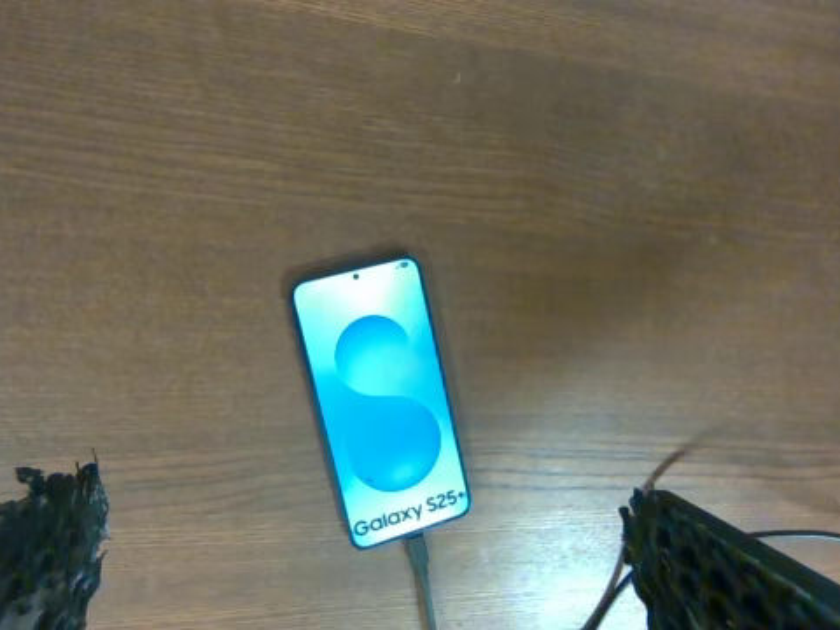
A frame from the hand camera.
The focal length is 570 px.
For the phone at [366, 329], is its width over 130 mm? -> no
